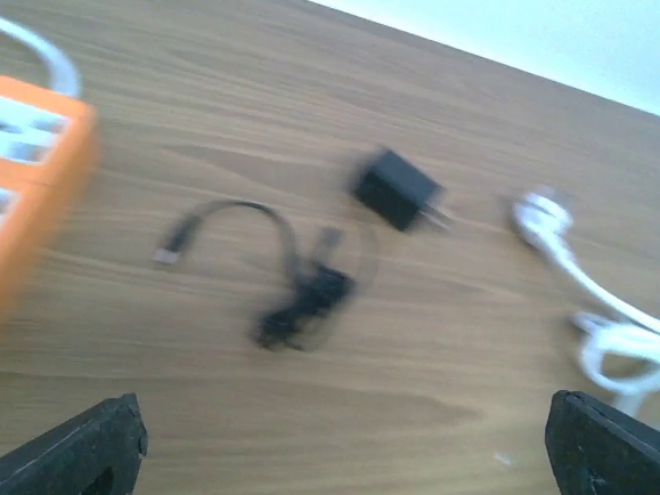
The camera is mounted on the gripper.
**Question:** With a barrier placed midway between the orange power strip and the plug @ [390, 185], which side of it in the image, left or right, would the arm reach to grab the plug?
**Answer:** right

**Question:** Which way, left or right in the camera view, would the orange power strip need to slide to close the horizontal gap with the plug?
**Answer:** right

